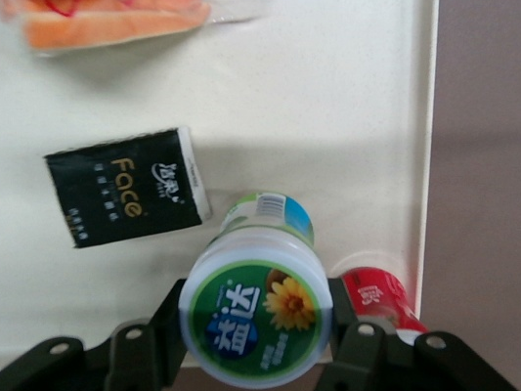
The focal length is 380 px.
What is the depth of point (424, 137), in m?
0.222
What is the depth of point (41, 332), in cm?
24.6
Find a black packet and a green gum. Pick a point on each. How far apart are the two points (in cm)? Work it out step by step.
Black packet: at (127, 186), depth: about 19.5 cm
Green gum: at (257, 321), depth: about 12.8 cm
Offset across the image: about 8.4 cm
Depth offset = 19.5 - 12.8 = 6.7 cm
Distance = sqrt(offset across the image^2 + depth offset^2) = sqrt(8.4^2 + 6.7^2) = 10.7 cm
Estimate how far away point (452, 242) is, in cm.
23.9
